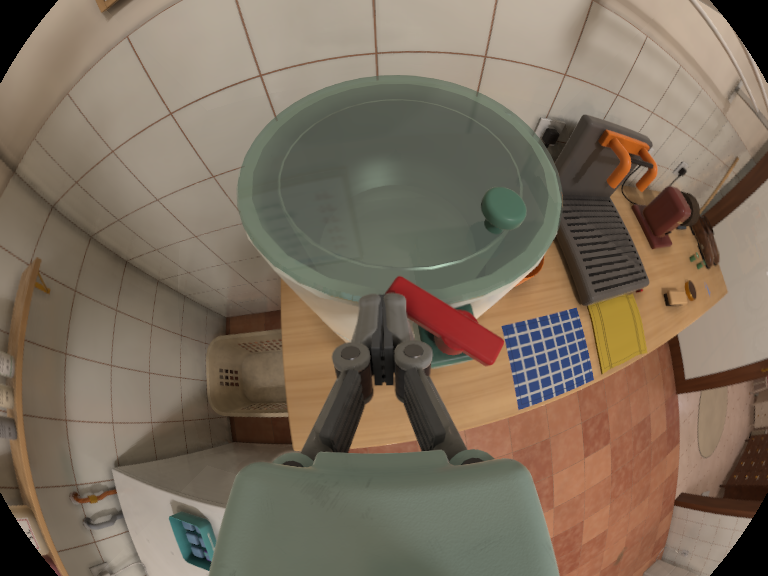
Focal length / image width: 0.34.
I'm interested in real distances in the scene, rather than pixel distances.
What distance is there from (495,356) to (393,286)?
0.071 meters

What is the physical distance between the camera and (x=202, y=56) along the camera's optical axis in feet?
0.760

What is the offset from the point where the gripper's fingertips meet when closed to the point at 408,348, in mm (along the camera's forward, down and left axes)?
(-35, 3, -10)

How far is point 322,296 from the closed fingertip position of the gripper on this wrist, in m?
0.059

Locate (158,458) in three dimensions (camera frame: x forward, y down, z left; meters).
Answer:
(0.590, 0.663, 0.877)

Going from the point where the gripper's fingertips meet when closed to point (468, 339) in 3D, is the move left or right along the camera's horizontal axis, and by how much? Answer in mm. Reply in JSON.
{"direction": "right", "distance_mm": 47}

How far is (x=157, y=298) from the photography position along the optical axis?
2.728 ft

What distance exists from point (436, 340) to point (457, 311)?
0.95 inches

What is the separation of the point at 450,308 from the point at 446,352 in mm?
30

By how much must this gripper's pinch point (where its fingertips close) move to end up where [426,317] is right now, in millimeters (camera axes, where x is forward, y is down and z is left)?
(8, -4, -24)

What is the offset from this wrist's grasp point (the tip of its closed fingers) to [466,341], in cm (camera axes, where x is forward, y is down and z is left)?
(0.2, 0.9, -4.6)

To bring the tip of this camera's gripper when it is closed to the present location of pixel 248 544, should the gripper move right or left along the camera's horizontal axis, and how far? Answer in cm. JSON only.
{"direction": "left", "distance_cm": 2.6}

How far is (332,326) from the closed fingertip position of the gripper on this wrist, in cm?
20.5

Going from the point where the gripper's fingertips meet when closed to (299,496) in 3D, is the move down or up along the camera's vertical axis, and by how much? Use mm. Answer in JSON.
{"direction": "down", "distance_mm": 22}

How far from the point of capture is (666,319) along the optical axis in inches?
18.77

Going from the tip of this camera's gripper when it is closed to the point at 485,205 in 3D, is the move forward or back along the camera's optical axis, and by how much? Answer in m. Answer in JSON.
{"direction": "forward", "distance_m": 0.021}

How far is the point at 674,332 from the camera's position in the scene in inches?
18.06

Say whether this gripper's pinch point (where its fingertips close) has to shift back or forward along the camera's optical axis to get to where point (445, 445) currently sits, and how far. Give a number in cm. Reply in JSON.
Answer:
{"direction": "back", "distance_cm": 6.6}

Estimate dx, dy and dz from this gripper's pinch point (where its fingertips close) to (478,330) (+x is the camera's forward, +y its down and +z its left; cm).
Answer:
(0.4, 0.4, -5.3)

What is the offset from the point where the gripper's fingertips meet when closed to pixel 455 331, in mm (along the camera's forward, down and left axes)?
(5, 4, -40)
